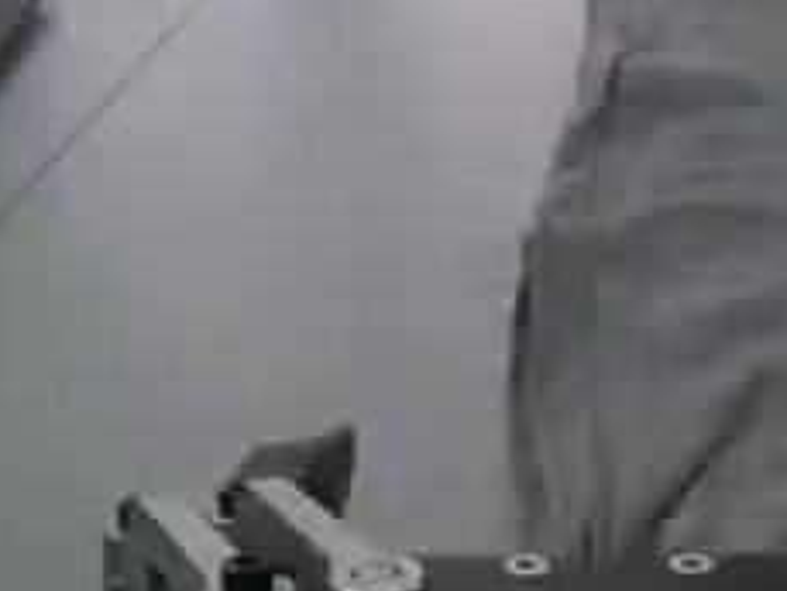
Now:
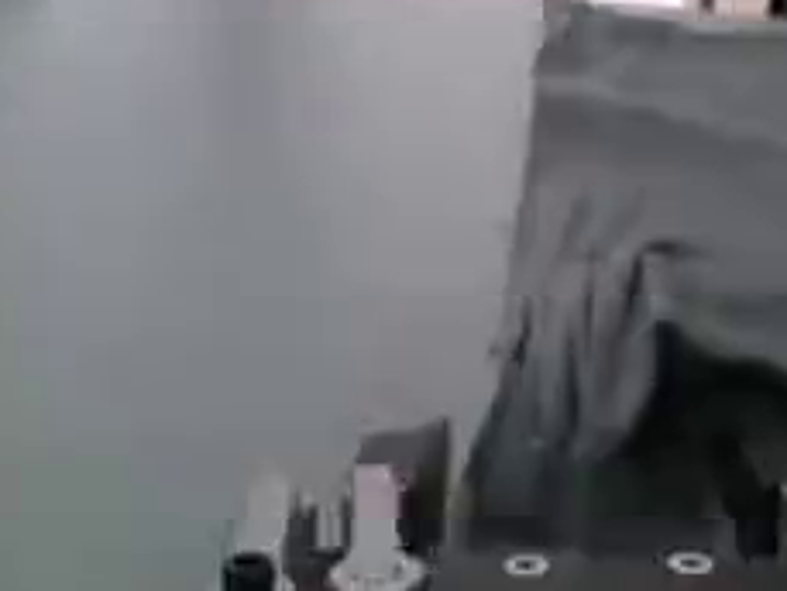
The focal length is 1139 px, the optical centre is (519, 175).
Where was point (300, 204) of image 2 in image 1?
[425, 35]
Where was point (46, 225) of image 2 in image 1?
[259, 63]
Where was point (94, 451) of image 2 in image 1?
[327, 170]
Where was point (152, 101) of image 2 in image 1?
out of view
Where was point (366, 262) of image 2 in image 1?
[474, 64]
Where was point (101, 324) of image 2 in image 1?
[312, 111]
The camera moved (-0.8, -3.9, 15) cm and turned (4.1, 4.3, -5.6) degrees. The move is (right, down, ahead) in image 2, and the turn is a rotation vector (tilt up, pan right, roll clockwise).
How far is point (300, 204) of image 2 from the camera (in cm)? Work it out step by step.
In image 1: (425, 35)
Lens distortion: small
Corrected for the turn = (425, 35) rotated by (-4.1, -4.3, 5.6) degrees = (349, 104)
Disparity in y = 104 - 204 = -100 px
Pixels from centre = 104 - 175 = -71 px
Depth = (focal length · move down - pixels from centre · move ahead) / disparity = (1139 · (-3.9) - (-71) · 15) / (-100) = (-4442.1 - (-1065)) / (-100) = -3377.1 / (-100) = 33.8 cm
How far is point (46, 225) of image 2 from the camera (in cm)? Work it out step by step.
In image 1: (259, 63)
Lens distortion: small
Corrected for the turn = (259, 63) rotated by (-4.1, -4.3, 5.6) degrees = (178, 114)
Disparity in x = 178 - 46 = 132 px
Pixels from centre = 178 - 519 = -341 px
Depth = (focal length · move right - pixels from centre · move ahead) / disparity = (1139 · (-0.8) - (-341) · 15) / 132 = (-911.2 - (-5115)) / 132 = 4203.8 / 132 = 31.8 cm
